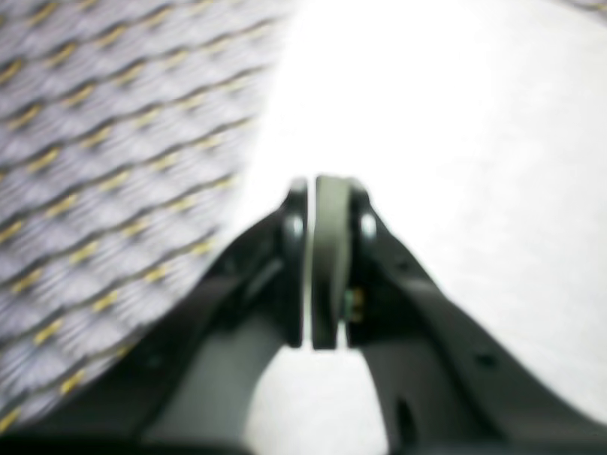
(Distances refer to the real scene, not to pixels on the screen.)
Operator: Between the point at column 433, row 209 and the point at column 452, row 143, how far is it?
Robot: 2.0 inches.
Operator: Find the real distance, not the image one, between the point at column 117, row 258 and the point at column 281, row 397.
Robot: 4.5 inches.
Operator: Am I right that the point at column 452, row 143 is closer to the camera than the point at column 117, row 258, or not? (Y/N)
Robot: N.
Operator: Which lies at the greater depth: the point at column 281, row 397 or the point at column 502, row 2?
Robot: The point at column 502, row 2.
